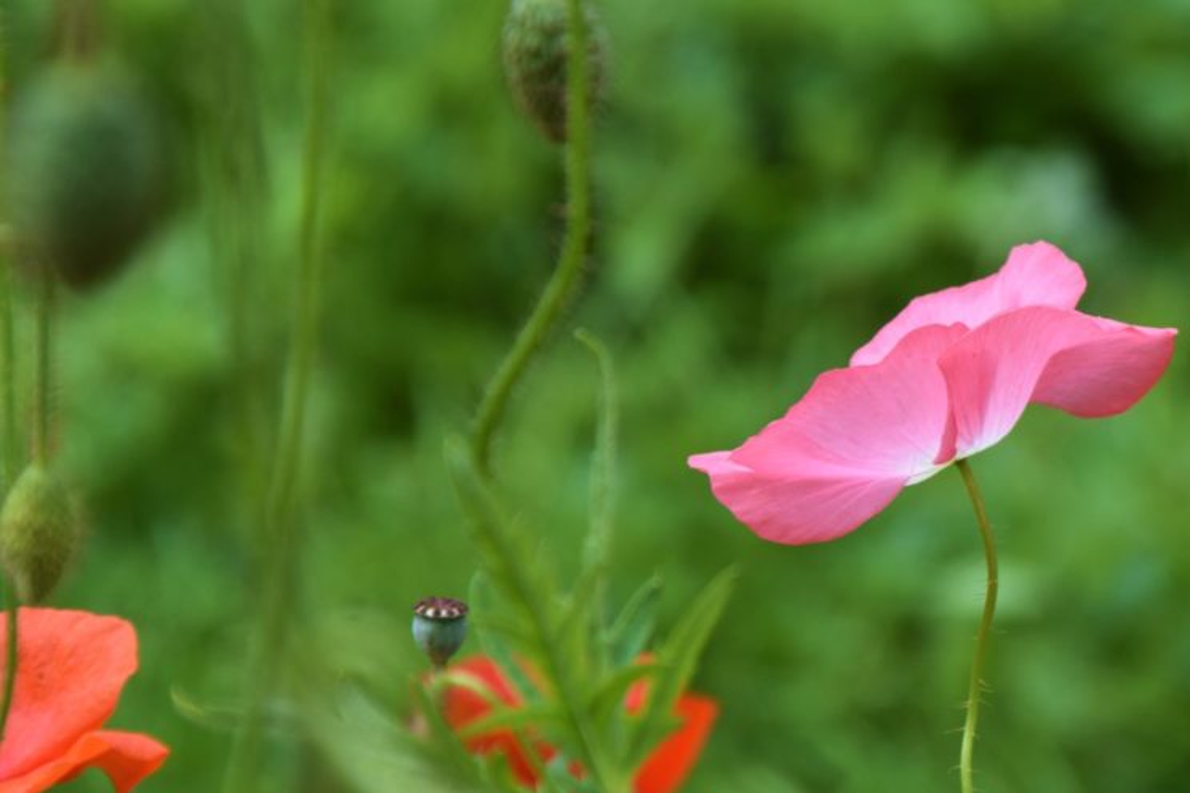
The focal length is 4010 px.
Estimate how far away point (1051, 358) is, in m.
0.56
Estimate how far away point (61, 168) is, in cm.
47.3
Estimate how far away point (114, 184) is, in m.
0.47
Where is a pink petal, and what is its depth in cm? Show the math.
Pixel: (842, 445)
Edges: (738, 517), (962, 334)
Span in the image = √((962 − 738)² + (517 − 334)²) = 289 px
Physical span ≈ 4.0 cm
Depth = focal length × physical span ÷ span in the image = 4010 × 4.0 ÷ 289 = 55.5 cm
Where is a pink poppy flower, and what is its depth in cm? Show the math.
Pixel: (933, 397)
Edges: (722, 501), (1174, 333)
Span in the image = √((1174 − 722)² + (501 − 333)²) = 482 px
Physical span ≈ 6.7 cm
Depth = focal length × physical span ÷ span in the image = 4010 × 6.7 ÷ 482 = 55.7 cm
